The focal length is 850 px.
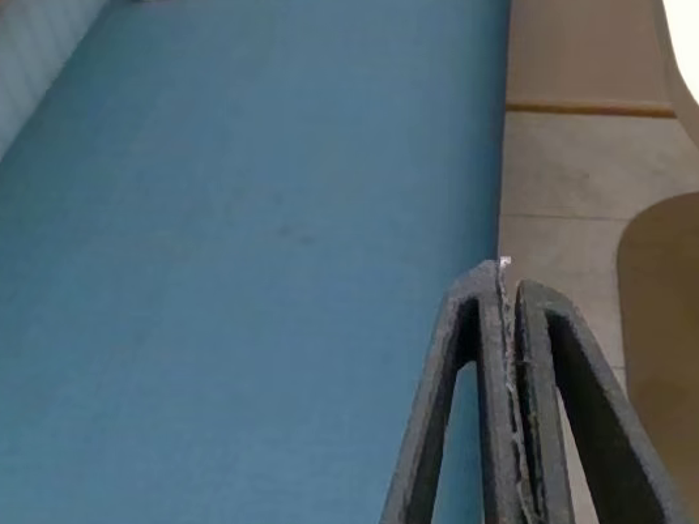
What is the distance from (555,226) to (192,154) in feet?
2.304

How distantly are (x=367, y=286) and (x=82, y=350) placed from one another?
24.3 centimetres

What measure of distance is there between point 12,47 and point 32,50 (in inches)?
1.27

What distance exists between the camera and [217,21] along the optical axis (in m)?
1.089

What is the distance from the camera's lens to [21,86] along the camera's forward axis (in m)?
0.991

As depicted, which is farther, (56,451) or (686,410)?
(686,410)

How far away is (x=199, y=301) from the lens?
2.446 feet

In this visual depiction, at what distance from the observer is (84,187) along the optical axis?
0.882 m

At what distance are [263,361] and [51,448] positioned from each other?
17.1 centimetres

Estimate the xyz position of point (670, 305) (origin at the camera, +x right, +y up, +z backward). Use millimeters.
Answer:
(464, -62, -1189)

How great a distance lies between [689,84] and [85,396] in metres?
0.501

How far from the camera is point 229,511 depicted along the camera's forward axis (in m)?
0.596

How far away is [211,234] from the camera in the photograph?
806mm

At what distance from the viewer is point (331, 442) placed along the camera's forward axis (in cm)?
62.8

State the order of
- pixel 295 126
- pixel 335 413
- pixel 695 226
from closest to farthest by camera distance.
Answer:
pixel 335 413 < pixel 295 126 < pixel 695 226

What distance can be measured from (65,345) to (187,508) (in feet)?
0.663

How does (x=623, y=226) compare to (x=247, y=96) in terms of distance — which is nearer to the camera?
(x=247, y=96)

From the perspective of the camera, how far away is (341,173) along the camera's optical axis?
85.1 cm

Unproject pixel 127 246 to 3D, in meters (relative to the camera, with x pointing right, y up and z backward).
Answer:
(-0.203, 0.013, -0.807)

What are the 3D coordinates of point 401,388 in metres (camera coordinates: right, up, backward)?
(0.041, -0.099, -0.656)

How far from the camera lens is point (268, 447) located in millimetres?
631

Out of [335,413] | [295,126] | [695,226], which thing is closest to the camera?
[335,413]

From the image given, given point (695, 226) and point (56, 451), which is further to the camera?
point (695, 226)
